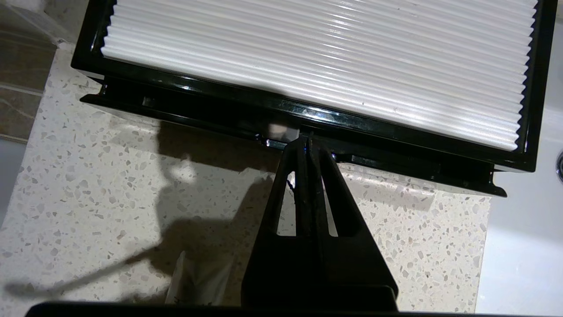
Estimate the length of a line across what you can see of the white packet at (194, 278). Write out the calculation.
Real size ≈ 3.4 cm
Edge pixels: (172, 277), (228, 280)
Size in the image = √((228 - 172)² + (280 - 277)²) = 56 px
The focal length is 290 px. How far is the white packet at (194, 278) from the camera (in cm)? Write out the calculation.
Depth = focal length × real size / size in the image = 290 × 3.4 / 56 = 17.6 cm
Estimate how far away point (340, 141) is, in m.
0.140
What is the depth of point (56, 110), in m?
0.182
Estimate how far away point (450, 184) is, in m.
0.141
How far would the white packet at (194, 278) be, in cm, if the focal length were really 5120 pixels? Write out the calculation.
Depth = focal length × real size / size in the image = 5120 × 3.4 / 56 = 310.9 cm
